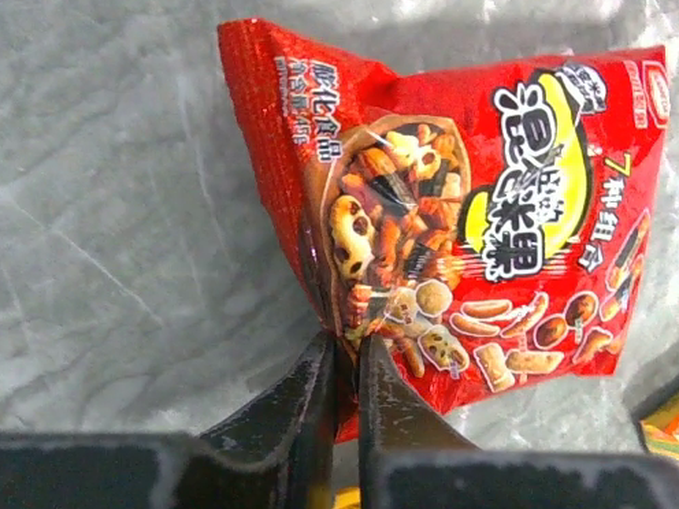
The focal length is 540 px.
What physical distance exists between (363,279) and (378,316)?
0.011m

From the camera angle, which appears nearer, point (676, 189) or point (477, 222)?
point (477, 222)

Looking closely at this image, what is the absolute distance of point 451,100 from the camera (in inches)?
4.94

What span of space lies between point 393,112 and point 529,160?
0.037 metres

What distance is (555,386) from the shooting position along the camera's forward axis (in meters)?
0.197

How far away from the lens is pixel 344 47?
0.146 meters

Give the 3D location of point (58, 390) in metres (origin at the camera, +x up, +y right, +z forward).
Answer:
(-0.034, -0.071, 0.137)

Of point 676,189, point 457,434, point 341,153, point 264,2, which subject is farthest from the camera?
point 676,189

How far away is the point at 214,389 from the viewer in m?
0.151

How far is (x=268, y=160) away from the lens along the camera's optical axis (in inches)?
4.66

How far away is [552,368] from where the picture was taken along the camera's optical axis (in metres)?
0.150

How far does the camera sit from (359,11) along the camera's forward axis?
0.477 ft

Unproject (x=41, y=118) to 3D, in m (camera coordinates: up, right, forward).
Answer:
(0.030, -0.067, 0.126)

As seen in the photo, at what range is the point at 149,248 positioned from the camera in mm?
139

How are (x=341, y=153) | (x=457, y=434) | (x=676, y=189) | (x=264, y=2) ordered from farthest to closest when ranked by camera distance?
(x=676, y=189) → (x=264, y=2) → (x=341, y=153) → (x=457, y=434)

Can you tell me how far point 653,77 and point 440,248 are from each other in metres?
0.080

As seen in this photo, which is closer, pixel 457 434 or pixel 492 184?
pixel 457 434

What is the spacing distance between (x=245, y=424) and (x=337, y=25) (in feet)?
0.349

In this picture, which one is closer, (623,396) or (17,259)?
(17,259)

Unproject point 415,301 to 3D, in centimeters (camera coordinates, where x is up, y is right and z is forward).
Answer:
(-1.2, 1.9, 13.0)

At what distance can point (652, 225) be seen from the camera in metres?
0.198

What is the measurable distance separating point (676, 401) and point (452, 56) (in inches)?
6.54

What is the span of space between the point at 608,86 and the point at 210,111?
0.337ft
